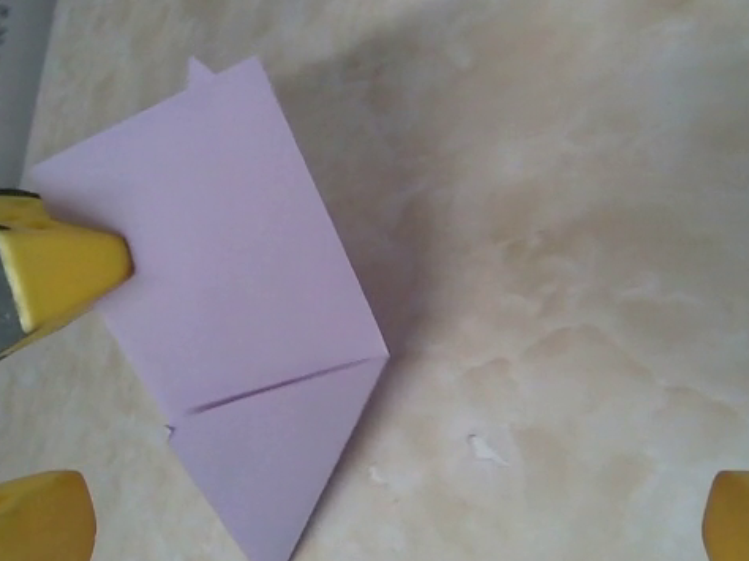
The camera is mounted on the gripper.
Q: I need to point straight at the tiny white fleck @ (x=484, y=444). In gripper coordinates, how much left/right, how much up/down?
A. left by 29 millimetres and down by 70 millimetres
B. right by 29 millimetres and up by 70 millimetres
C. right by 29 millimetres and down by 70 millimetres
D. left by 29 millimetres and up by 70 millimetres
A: C. right by 29 millimetres and down by 70 millimetres
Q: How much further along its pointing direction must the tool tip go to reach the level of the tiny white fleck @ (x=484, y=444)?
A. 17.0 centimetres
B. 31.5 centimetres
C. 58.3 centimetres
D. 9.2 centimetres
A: D. 9.2 centimetres
